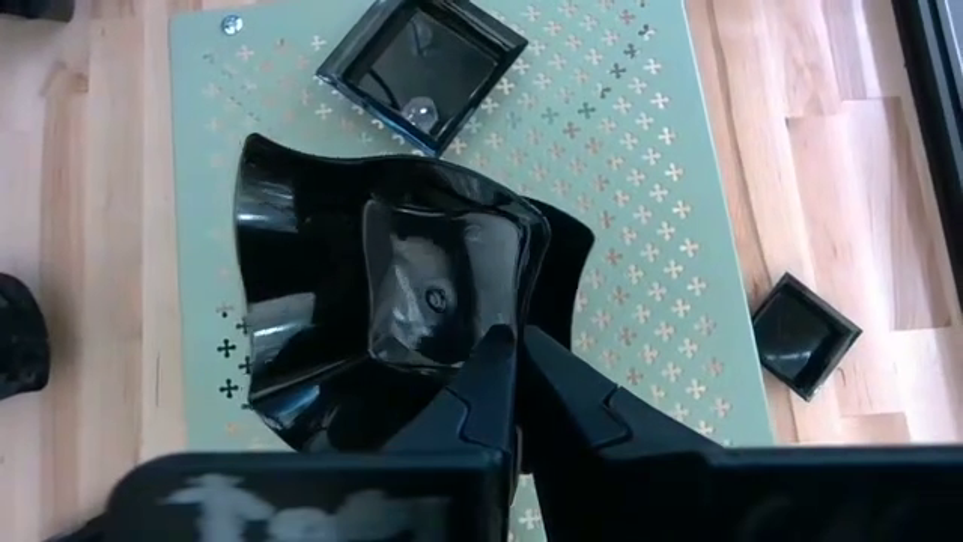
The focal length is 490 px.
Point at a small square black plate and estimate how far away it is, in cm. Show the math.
Position in the image: (807, 336)
Edges: (760, 307), (836, 367)
Apparent size = sqrt((836 - 760)**2 + (367 - 307)**2) = 97 px
Actual size ~ 6.1 cm
Distance from the camera = focal length * actual size / apparent size = 490 * 6.1 / 97 = 30.8 cm
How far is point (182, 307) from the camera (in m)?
0.200
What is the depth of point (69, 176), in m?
0.368
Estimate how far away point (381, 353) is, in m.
0.128
